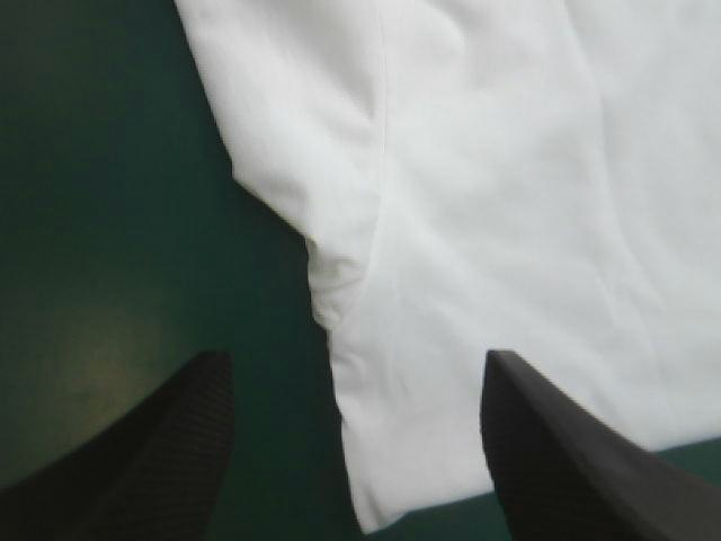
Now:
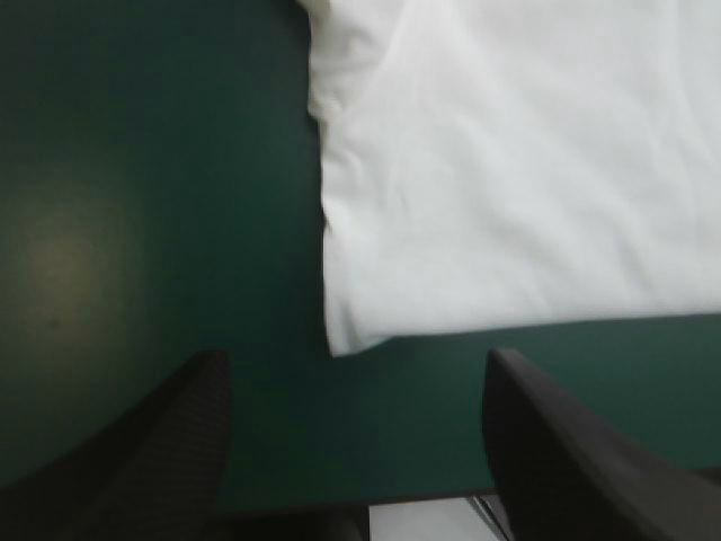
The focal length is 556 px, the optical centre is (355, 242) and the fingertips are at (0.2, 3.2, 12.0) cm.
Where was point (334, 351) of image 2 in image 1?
[364, 530]
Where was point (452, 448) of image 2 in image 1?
out of view
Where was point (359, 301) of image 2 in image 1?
[379, 483]
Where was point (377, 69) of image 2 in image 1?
[363, 282]
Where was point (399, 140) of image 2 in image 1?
[390, 335]
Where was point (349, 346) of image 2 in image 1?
[377, 525]
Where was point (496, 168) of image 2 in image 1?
[476, 342]
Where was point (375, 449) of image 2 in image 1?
out of view
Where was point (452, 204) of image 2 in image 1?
[444, 381]
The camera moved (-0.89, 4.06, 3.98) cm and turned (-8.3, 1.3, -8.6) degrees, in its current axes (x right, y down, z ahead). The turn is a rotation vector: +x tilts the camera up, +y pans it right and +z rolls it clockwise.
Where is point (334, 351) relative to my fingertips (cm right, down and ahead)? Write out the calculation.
Match in image 1: (364, 530)
Lens distortion: small
Without the rotation = (364, 530) rotated by (8.3, -1.3, 8.6) degrees = (316, 432)
Parallax in y = 432 - 351 = 81 px
Pixels from centre = 432 - 242 = 190 px
Depth = (focal length × move down - pixels from centre × move ahead) / parallax = (556 × 4.06 - 190 × 3.98) / 81 = (2257.36 - 756.2) / 81 = 1501.16 / 81 = 18.5 cm
Right of the camera = (x - centre x) × depth / focal length = (334 - 355) × 18.5 / 556 = -0.7 cm
Down from the camera = (y - centre y) × depth / focal length = (351 - 242) × 18.5 / 556 = 3.6 cm
From the fingertips = (right, down, depth) - fingertips = (-0.7, 3.6, 18.5) - (0.2, 3.2, 12.0) = (-0.9, 0.4, 6.5) cm
Between the fingers? no
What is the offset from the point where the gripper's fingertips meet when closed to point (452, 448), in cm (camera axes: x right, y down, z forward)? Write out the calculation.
Match in image 1: out of view, so can't triangulate
Depth ≈ 19.7 cm
Right of the camera = (x - centre x) × depth / focal length = (452 - 355) × 19.7 / 556 = 3.4 cm
Down from the camera = (y - centre y) × depth / focal length = (448 - 242) × 19.7 / 556 = 7.3 cm
From the fingertips = (right, down, depth) - fingertips = (3.4, 7.3, 19.7) - (0.2, 3.2, 12.0) = (3.2, 4.1, 7.7) cm
Between the fingers? no
